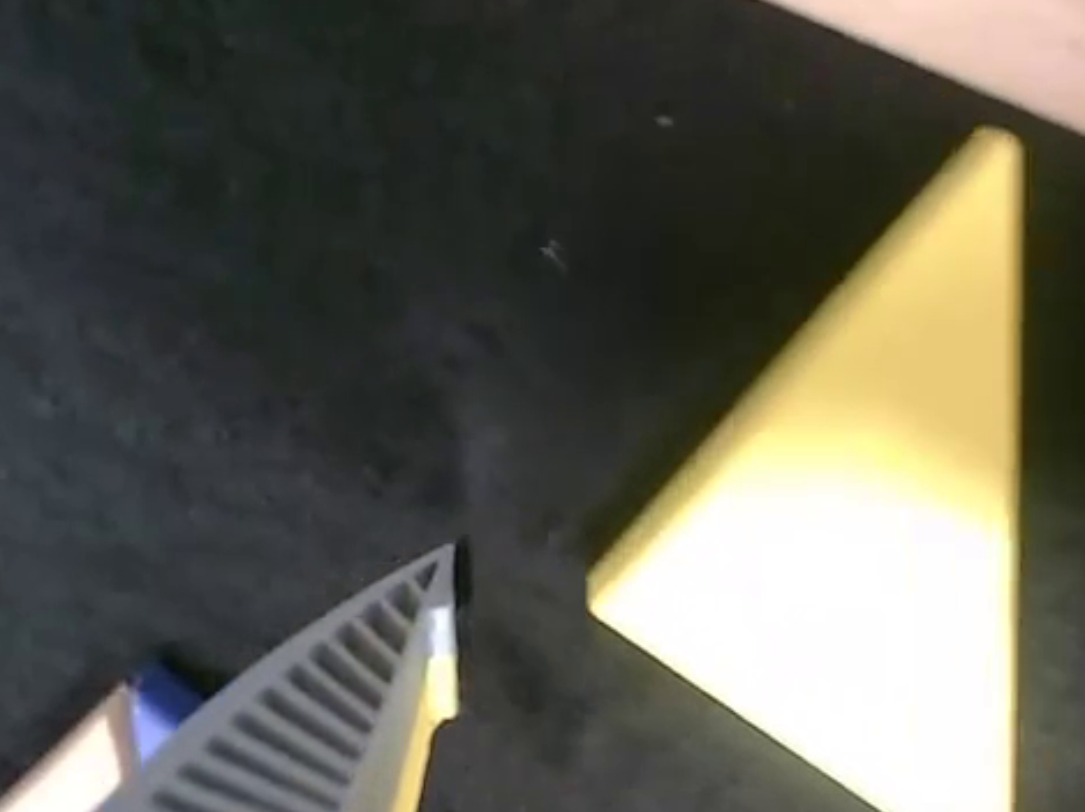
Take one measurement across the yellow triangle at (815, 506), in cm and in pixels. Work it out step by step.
Actual span: about 4.1 cm
Endpoints: (649, 504), (1017, 509)
Span in pixels = sqrt((1017 - 649)^2 + (509 - 504)^2) = 368 px
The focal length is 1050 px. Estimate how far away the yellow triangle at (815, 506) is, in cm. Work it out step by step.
Distance from the camera = focal length * actual span / span in pixels = 1050 * 4.1 / 368 = 11.7 cm
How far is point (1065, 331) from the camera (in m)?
0.11
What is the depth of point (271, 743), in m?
0.09
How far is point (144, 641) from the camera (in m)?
0.14
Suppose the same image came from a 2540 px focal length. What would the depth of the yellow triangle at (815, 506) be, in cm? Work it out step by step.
Distance from the camera = focal length * actual span / span in pixels = 2540 * 4.1 / 368 = 28.3 cm
